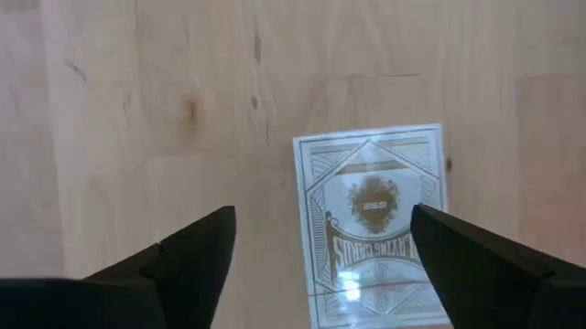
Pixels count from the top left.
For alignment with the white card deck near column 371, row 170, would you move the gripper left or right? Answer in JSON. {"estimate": "right"}
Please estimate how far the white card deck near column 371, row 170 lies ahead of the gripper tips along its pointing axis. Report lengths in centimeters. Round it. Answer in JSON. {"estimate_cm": 4}
